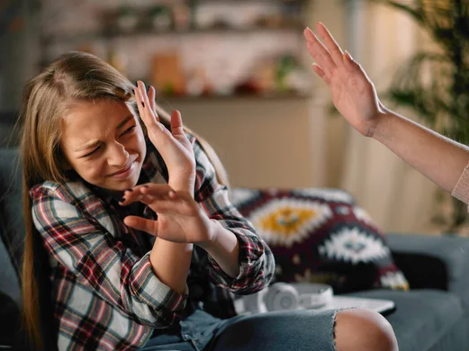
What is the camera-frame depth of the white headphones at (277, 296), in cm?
151.7
